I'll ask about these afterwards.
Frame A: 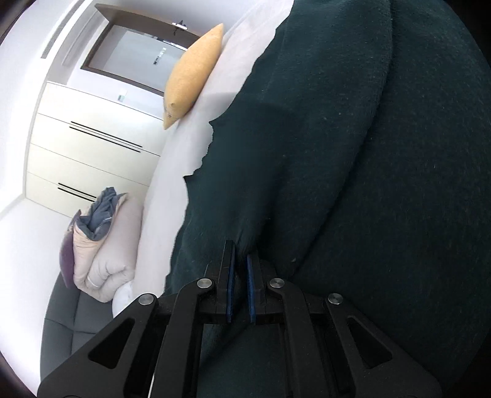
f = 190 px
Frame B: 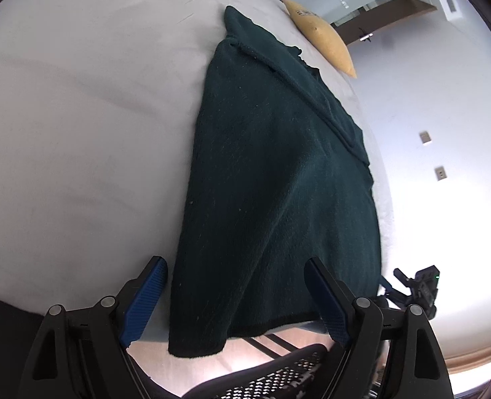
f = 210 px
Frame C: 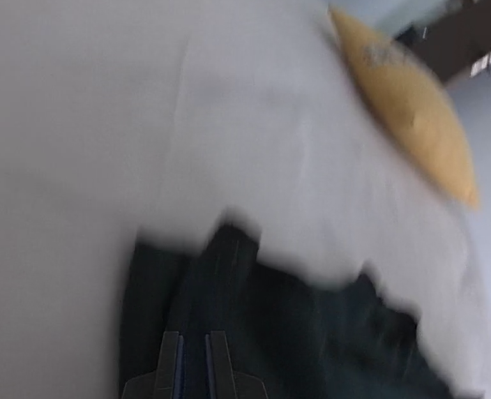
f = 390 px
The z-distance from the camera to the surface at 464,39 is 7 feet.
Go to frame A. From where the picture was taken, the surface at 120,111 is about 5 feet away.
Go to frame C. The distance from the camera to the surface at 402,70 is 2 feet.
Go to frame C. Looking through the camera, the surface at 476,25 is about 7 feet away.
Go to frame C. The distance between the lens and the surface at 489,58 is 6 feet.
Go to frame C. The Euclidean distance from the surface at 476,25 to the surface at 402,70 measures 7 feet.
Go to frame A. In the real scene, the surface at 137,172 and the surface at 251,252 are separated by 7 feet, point to point.
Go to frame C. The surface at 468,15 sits 7 feet from the camera.
